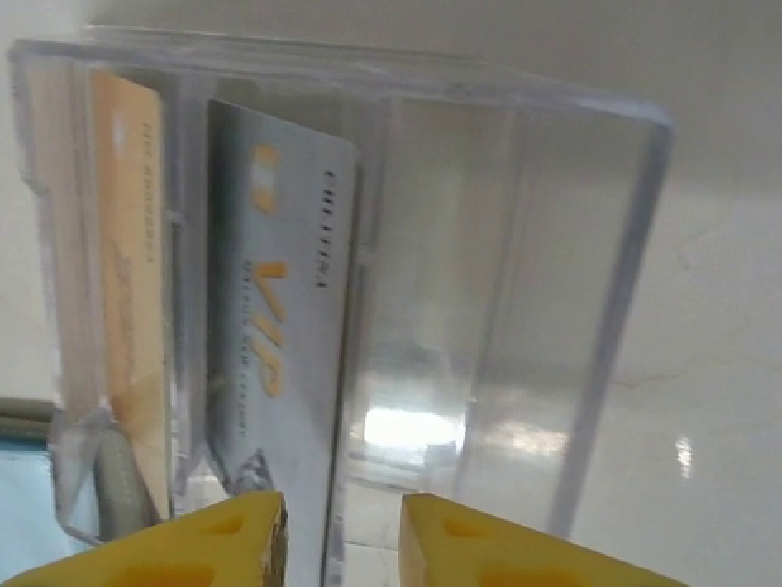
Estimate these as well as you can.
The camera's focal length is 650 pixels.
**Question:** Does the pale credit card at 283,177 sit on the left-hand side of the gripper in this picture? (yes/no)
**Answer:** Yes.

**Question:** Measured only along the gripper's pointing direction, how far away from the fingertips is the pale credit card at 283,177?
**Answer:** ~0.038 metres.

